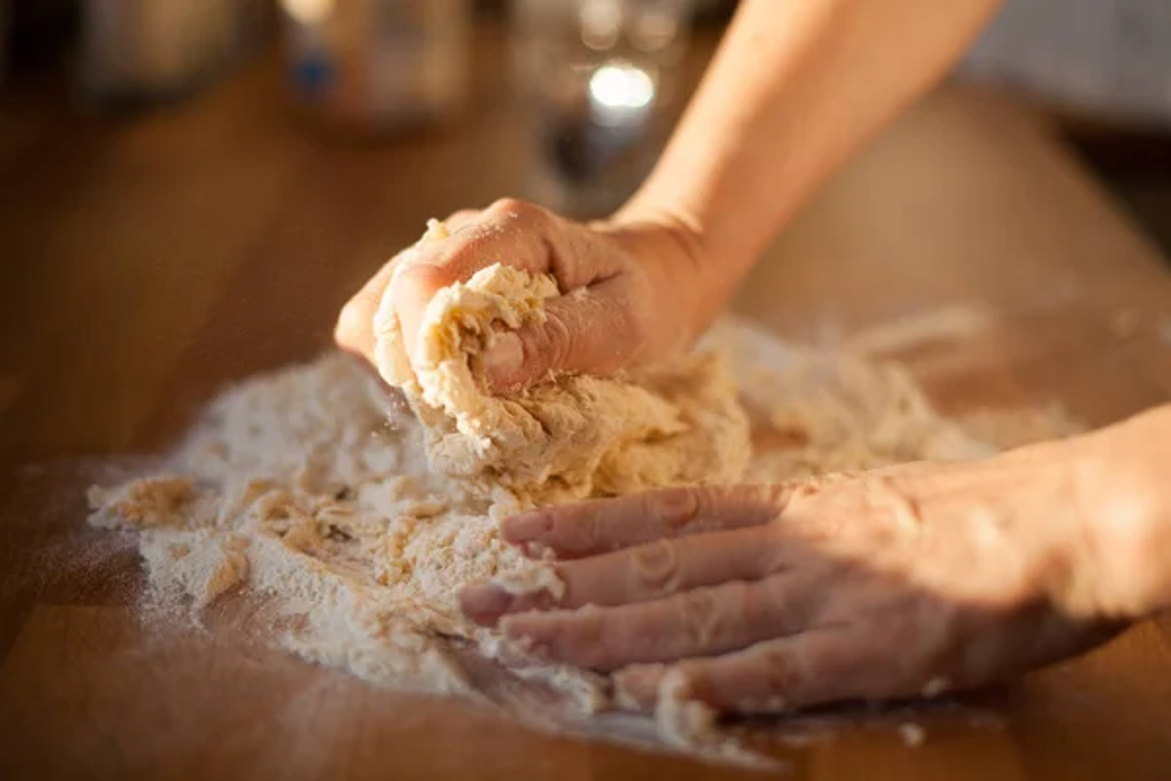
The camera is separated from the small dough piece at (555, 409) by 610 millimetres.
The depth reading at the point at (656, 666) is 556 millimetres.
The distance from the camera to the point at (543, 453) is 611 millimetres.
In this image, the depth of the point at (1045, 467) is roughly 570 millimetres.
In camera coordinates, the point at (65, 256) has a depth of 835 millimetres.
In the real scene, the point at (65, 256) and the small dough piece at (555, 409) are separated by 319 millimetres, point to point.
